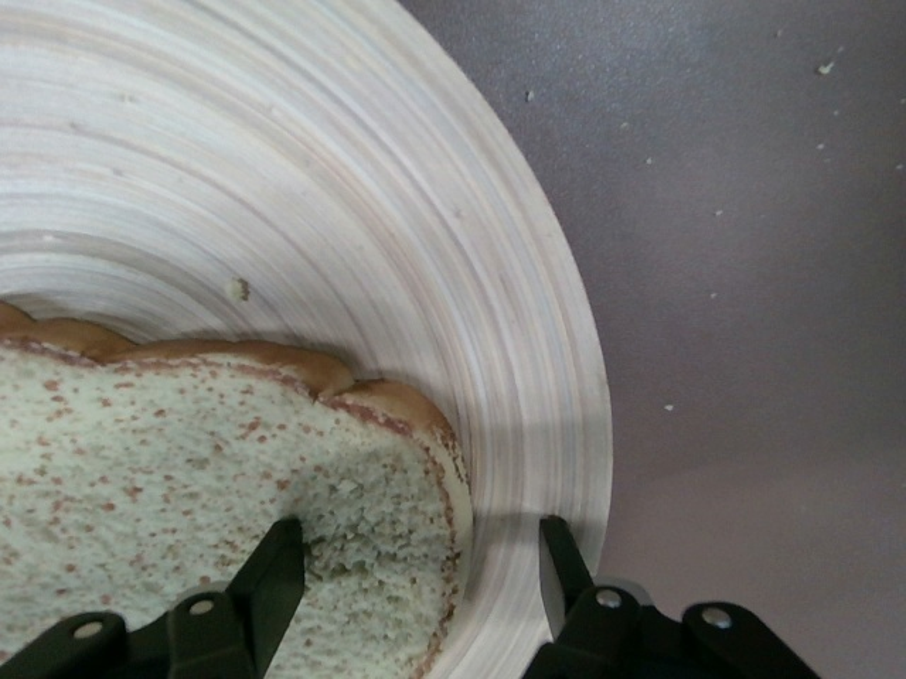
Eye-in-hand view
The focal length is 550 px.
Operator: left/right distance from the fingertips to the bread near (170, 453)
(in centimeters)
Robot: Left: 6.3 cm.
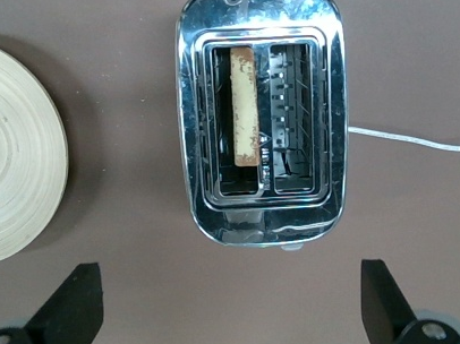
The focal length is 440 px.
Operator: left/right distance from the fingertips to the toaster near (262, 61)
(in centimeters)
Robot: Right: 1.4 cm.
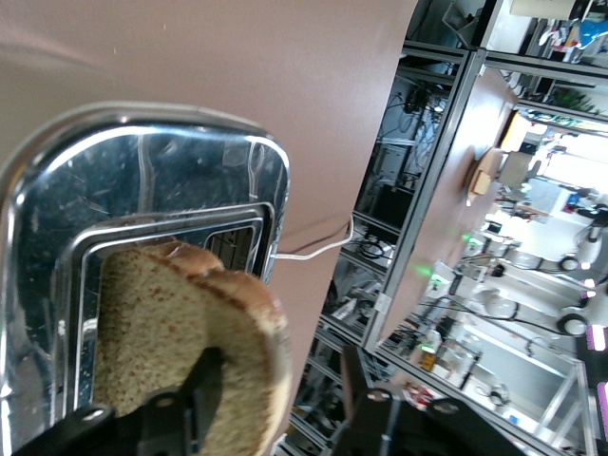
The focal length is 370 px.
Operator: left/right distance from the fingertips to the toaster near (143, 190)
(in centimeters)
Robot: Left: 5.1 cm.
